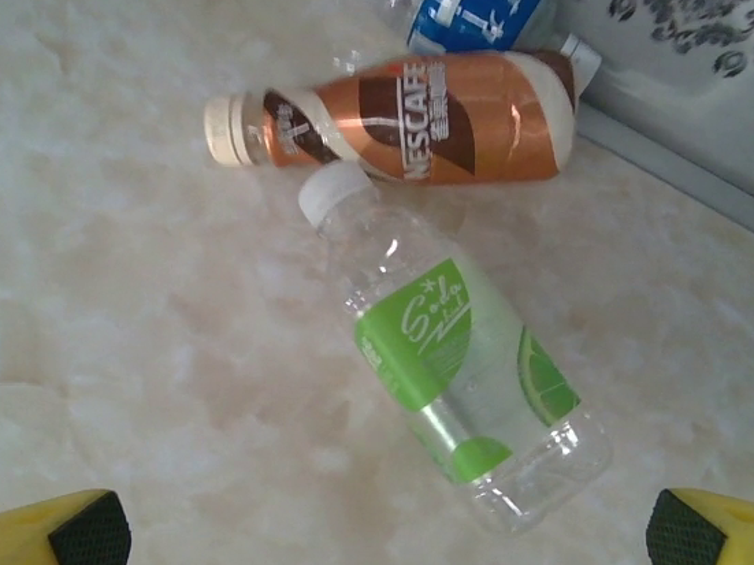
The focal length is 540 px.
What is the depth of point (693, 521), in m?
0.082
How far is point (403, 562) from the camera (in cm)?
22.6
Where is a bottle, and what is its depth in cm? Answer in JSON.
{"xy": [494, 413], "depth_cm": 18.8}
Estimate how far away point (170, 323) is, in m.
0.247
